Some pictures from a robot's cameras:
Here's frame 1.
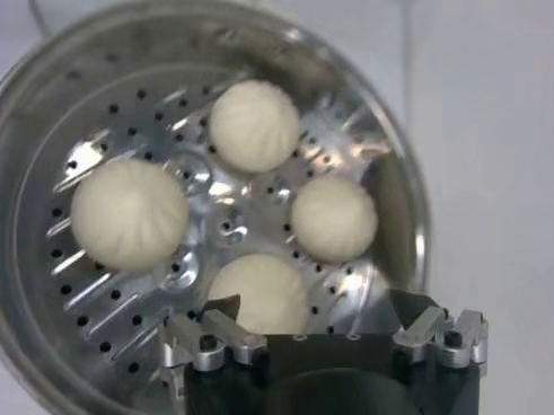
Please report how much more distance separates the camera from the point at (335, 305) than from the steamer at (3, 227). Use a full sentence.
From the viewpoint, the point at (335, 305) is farther than the steamer at (3, 227) by approximately 0.089m.
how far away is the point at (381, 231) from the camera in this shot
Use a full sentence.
The point at (381, 231) has a depth from the camera of 0.318m.
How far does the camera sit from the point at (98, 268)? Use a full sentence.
From the look of it, the point at (98, 268) is 0.263m from the camera.
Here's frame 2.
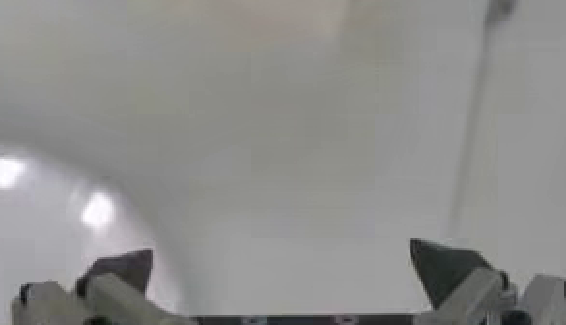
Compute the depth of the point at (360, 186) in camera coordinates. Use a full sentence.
From where the picture was taken, the point at (360, 186) is about 0.526m away.
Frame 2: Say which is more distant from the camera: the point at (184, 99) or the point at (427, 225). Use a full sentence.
Of the point at (184, 99) and the point at (427, 225), the more distant from the viewpoint is the point at (427, 225).
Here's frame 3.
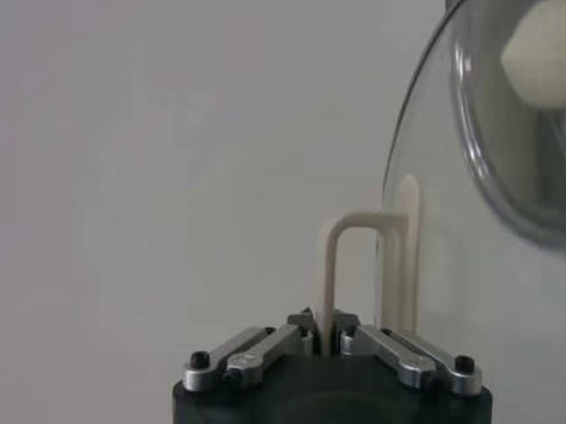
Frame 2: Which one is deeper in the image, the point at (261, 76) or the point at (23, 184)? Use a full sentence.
Seen from the camera, of the point at (23, 184) and the point at (261, 76) the further one is the point at (261, 76).
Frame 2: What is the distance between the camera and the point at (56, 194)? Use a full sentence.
Seen from the camera, the point at (56, 194) lies at a depth of 0.401m.
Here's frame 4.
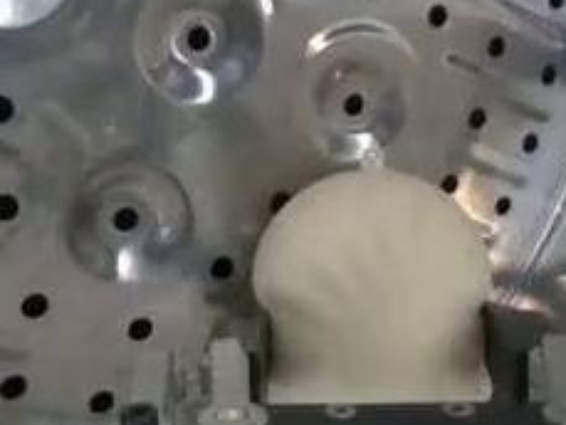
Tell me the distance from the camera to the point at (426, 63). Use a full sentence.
The z-distance from the camera to the point at (426, 63) is 0.241m.
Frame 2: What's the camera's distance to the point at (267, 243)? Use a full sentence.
The z-distance from the camera to the point at (267, 243) is 0.490m.
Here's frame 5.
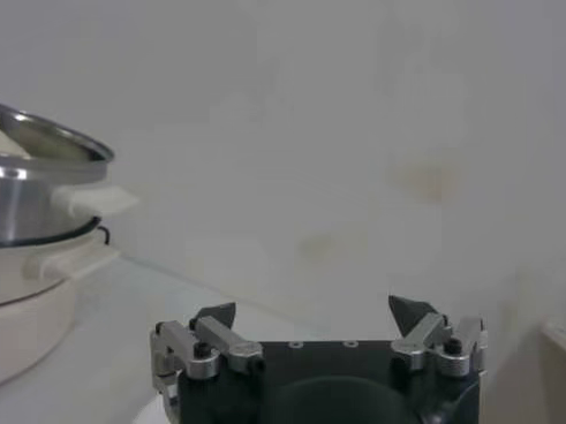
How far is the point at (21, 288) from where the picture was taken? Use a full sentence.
From the look of it, the point at (21, 288) is 0.326m from the camera.
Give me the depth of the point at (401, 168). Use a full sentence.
The camera is separated from the point at (401, 168) by 0.604m.
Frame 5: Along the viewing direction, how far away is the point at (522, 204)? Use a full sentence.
The estimated depth of the point at (522, 204) from the camera is 0.590m.
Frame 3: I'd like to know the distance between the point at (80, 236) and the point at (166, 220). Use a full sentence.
The point at (166, 220) lies at a distance from the point at (80, 236) of about 0.113m.
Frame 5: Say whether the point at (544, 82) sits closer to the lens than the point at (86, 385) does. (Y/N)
N
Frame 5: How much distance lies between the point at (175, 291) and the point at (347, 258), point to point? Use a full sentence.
The distance from the point at (175, 291) to the point at (347, 258) is 0.296m.
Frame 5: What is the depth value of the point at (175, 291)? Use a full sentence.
Relative to the camera, the point at (175, 291) sits at a depth of 0.639m.
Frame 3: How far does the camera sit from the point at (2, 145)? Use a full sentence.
The depth of the point at (2, 145) is 0.519m.
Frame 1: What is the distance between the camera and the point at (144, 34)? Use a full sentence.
The range from the camera to the point at (144, 34) is 0.273m.
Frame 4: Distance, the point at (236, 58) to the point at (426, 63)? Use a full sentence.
A straight line from the point at (236, 58) to the point at (426, 63) would be 0.061m long.
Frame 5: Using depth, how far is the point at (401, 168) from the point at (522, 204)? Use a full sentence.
The straight-line distance between the point at (401, 168) and the point at (522, 204) is 0.202m.
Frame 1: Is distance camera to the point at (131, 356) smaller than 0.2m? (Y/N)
N
